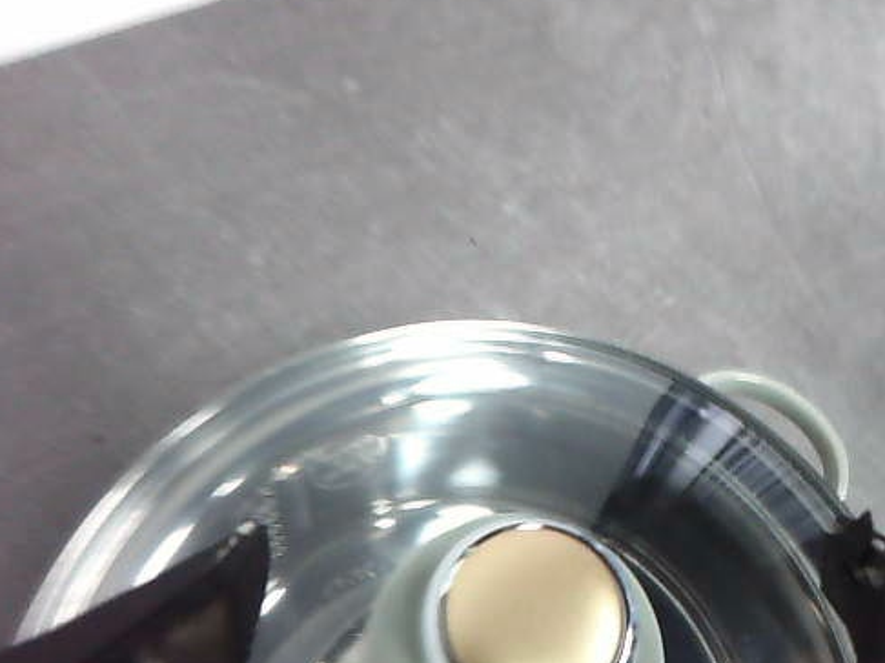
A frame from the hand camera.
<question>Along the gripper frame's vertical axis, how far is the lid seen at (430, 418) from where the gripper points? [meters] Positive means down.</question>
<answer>0.046</answer>
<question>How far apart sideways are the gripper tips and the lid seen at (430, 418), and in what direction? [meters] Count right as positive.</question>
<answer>-0.044</answer>
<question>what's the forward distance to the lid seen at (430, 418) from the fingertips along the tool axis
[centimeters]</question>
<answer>16.2</answer>
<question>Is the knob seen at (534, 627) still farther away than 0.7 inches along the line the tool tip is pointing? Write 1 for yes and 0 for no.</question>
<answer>1</answer>
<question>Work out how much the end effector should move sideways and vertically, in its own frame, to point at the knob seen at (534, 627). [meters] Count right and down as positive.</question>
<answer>[-0.004, 0.044]</answer>
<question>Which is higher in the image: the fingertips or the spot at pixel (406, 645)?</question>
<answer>the fingertips</answer>
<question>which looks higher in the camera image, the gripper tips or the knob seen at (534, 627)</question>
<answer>the gripper tips</answer>
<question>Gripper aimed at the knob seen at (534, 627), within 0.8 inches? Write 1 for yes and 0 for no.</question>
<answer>0</answer>
